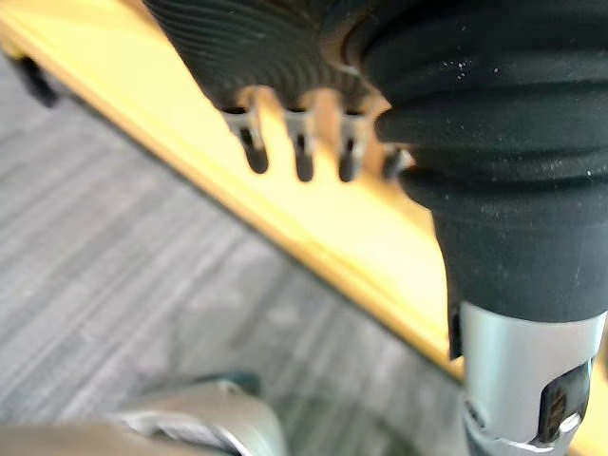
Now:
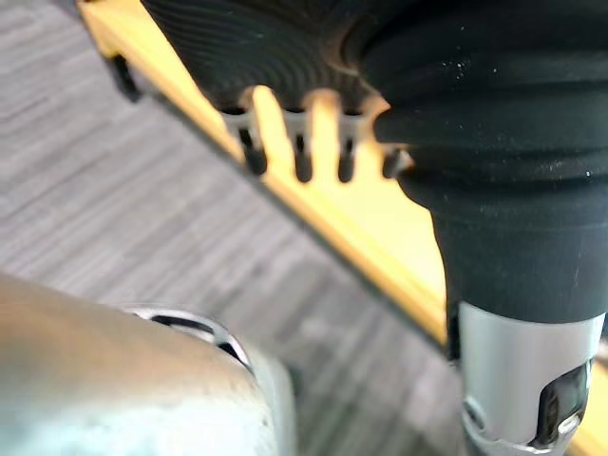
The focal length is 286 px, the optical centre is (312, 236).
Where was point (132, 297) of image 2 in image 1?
[62, 321]
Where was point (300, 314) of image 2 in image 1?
[254, 318]
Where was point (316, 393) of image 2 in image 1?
[277, 395]
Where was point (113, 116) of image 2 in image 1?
[24, 123]
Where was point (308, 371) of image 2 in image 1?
[266, 374]
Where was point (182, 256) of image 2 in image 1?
[119, 271]
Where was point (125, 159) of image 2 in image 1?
[42, 169]
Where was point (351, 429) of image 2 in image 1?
[314, 425]
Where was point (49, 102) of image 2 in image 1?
out of view
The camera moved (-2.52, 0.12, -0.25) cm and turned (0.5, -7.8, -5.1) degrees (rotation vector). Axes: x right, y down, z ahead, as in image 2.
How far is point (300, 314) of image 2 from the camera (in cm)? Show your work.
Same point in image 1: (254, 318)
Lens distortion: small
Without the rotation = (254, 318) rotated by (-0.5, 7.8, 5.1) degrees = (287, 315)
Shift in x = 287 - 300 = -13 px
Pixels from centre = 287 - 312 = -25 px
Depth = (focal length × move right - pixels from centre × move ahead) / shift = (286 × (-2.52) - (-25) × (-0.25)) / (-13) = (-720.72 - 6.25) / (-13) = -726.97 / (-13) = 55.9 cm
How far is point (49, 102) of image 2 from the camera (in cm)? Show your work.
Same point in image 1: out of view, so can't triangulate
Depth ≈ 63.2 cm
